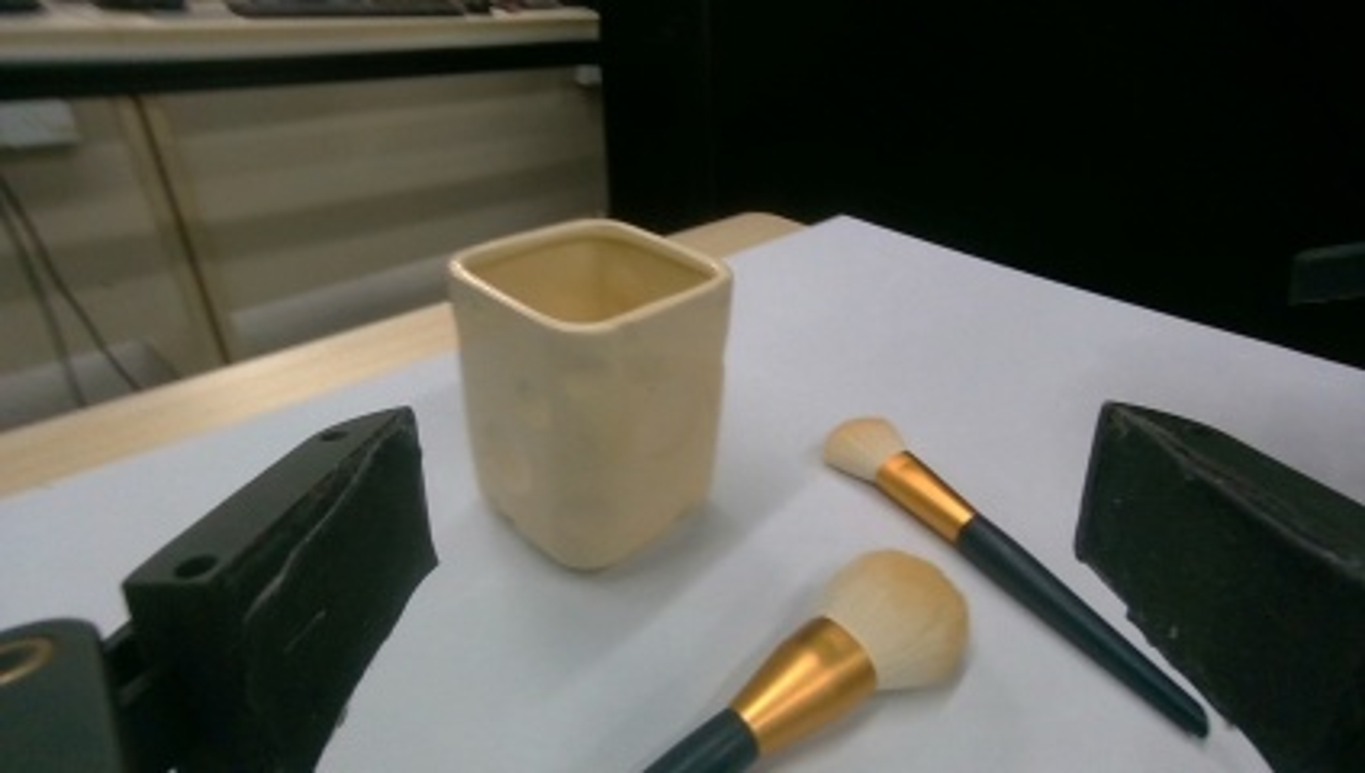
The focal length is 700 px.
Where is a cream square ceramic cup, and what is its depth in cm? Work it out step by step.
Position in the image: (590, 301)
Endpoints: (590, 220), (590, 568)
Size in pixels = 568 - 220 = 348 px
Real size ≈ 13.8 cm
Depth = focal length * real size / size in pixels = 700 * 13.8 / 348 = 27.8 cm
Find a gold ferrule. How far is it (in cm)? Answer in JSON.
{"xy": [812, 681], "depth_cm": 21.2}
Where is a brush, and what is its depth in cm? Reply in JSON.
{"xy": [883, 642], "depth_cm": 22.1}
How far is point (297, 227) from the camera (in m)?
1.336
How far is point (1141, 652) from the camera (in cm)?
25.1
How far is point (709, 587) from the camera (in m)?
0.268
